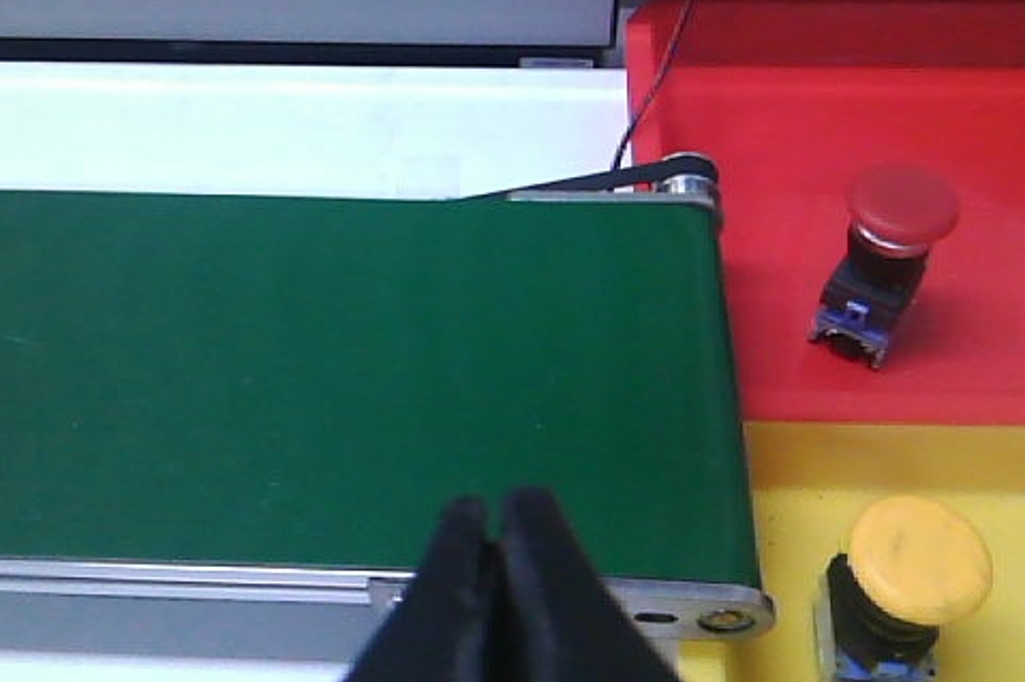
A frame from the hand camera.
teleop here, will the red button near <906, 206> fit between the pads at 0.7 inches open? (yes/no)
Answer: No.
